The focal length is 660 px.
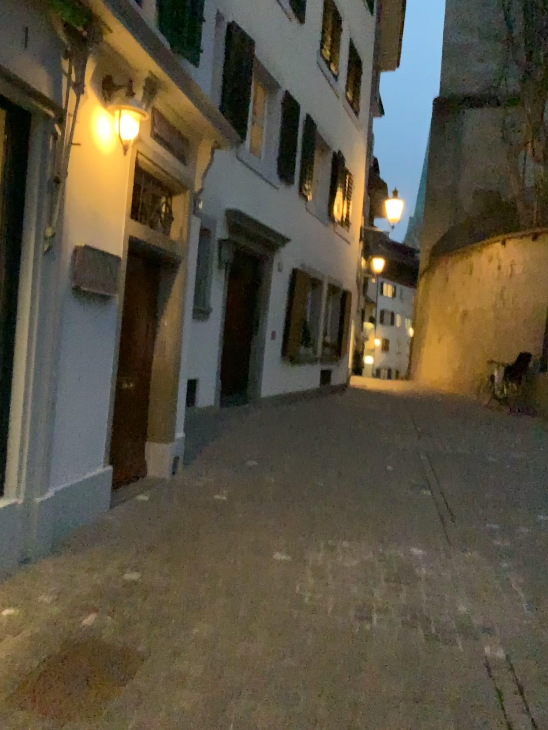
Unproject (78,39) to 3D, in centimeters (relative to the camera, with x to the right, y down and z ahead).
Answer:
(-104, -173, 345)

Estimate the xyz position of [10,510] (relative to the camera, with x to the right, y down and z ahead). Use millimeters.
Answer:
(-1357, 751, 3424)

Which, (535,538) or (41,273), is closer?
(41,273)

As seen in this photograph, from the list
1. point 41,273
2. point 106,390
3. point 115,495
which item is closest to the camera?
point 41,273

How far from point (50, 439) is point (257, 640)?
5.40ft

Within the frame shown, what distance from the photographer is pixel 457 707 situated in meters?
2.52

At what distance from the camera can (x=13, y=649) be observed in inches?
103

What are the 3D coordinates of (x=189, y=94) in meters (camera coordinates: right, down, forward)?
(-0.61, -1.97, 4.74)

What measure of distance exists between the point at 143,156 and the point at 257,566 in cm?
276

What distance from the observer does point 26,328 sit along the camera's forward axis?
3.47m

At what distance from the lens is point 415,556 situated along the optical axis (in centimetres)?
417

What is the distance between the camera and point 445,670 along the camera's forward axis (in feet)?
9.16

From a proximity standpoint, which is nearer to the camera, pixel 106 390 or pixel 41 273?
pixel 41 273

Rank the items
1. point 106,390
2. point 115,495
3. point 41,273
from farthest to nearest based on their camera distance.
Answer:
point 115,495 → point 106,390 → point 41,273

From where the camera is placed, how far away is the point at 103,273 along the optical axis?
4119mm

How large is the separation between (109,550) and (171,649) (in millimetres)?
1135

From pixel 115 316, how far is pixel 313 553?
1994mm

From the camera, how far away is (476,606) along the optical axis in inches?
138

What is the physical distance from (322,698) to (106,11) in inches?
134

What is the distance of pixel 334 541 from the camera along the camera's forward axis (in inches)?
170

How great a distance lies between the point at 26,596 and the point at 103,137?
2.60m

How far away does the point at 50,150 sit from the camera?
3464 mm
